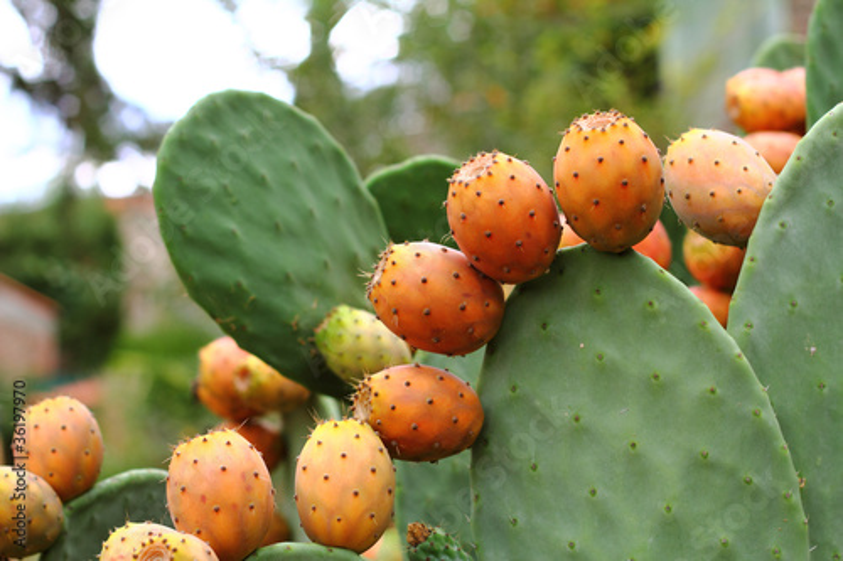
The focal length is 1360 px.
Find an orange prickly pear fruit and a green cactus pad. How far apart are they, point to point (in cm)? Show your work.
Orange prickly pear fruit: pixel (609, 181), depth ≈ 66.1 cm
Green cactus pad: pixel (265, 226), depth ≈ 84.6 cm
Difference across the image ≈ 18.9 cm
Depth difference = 84.6 - 66.1 = 18.5 cm
Distance = √(difference across the image² + depth difference²) = √(18.9² + 18.5²) = 26.4 cm
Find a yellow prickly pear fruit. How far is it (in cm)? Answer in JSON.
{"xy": [344, 486], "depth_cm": 65.8}
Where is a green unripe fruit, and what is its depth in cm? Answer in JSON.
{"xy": [358, 344], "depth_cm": 83.0}
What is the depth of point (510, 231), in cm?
67.2
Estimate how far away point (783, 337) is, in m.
0.70
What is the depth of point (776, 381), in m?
0.70
